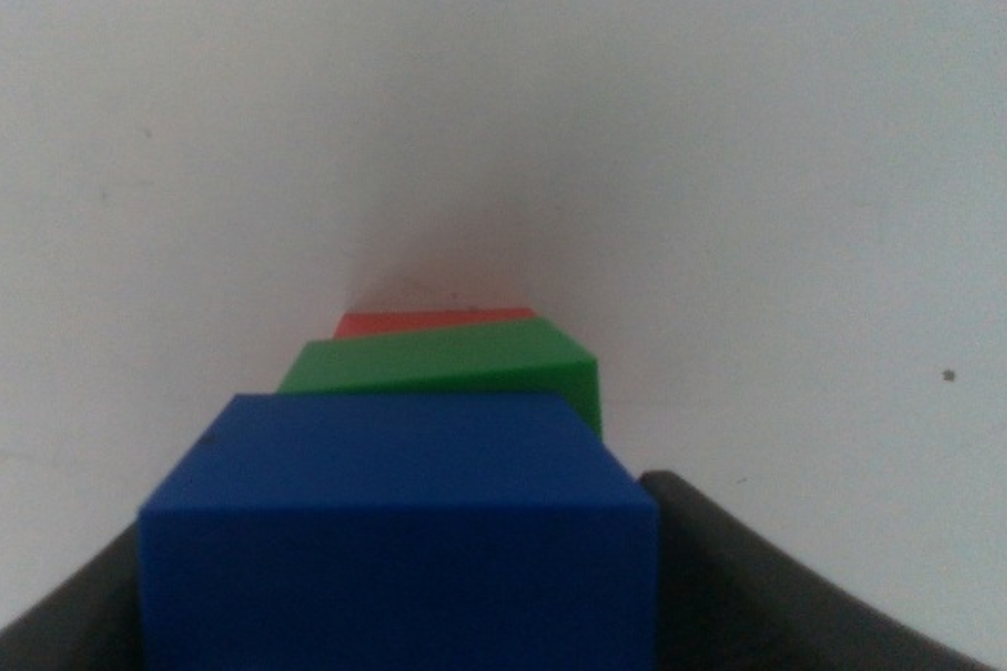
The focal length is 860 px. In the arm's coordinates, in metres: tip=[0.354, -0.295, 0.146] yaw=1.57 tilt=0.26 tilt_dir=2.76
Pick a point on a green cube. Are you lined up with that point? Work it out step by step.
Green cube: pixel (504, 356)
Spot straight below the gripper: (434, 552)
Error right in the image ~ 0.018 m
Error up in the image ~ 0.021 m
Image right, in the arm's axes = (cos(yaw), sin(yaw)) = (cos(1.57), sin(1.57)) = (0.001, 1.000)
Image up, in the arm's axes = (-sin(yaw), cos(yaw)) = (-1.000, 0.001)
Move = error right * image right + error up * image up = 0.018 * (0.001, 1.000) + 0.021 * (-1.000, 0.001) = (-0.021, 0.018) m
Target = tip + move = (0.354, -0.295) + (-0.021, 0.018) = (0.333, -0.277) m
Distance to move = sqrt((-0.021)**2 + 0.018**2) = 0.028 m
Lined up (within 0.02 m)? 0.028 >= 0.02, so no
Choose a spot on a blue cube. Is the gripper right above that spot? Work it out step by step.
Blue cube: pixel (386, 531)
Spot straight below the gripper: (434, 552)
Error right in the image ~ -0.008 m
Error up in the image ~ 0.013 m
Image right, in the arm's axes = (cos(yaw), sin(yaw)) = (cos(1.57), sin(1.57)) = (0.001, 1.000)
Image up, in the arm's axes = (-sin(yaw), cos(yaw)) = (-1.000, 0.001)
Move = error right * image right + error up * image up = -0.008 * (0.001, 1.000) + 0.013 * (-1.000, 0.001) = (-0.013, -0.008) m
Target = tip + move = (0.354, -0.295) + (-0.013, -0.008) = (0.341, -0.303) m
Distance to move = sqrt((-0.013)**2 + (-0.008)**2) = 0.015 m
Lined up (within 0.02 m)? 0.015 < 0.02, so yes
